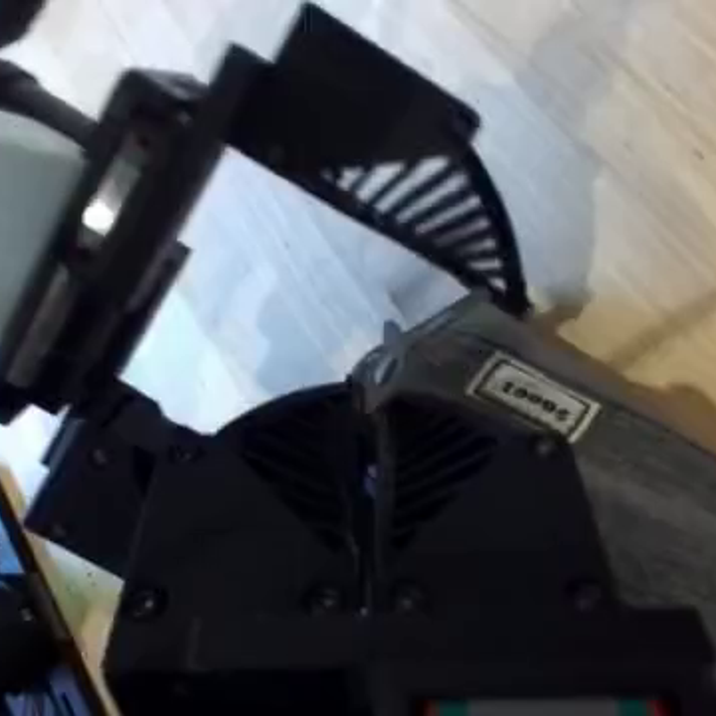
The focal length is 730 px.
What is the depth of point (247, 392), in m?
0.34
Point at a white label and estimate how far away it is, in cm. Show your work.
Location: (532, 394)
Edges: (480, 369), (589, 423)
Span in the image = sqrt((589 - 480)**2 + (423 - 369)**2) = 122 px
True span ~ 3.5 cm
Distance from the camera = focal length * true span / span in the image = 730 * 3.5 / 122 = 20.9 cm
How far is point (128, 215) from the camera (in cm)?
17.6
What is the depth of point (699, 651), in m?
0.10
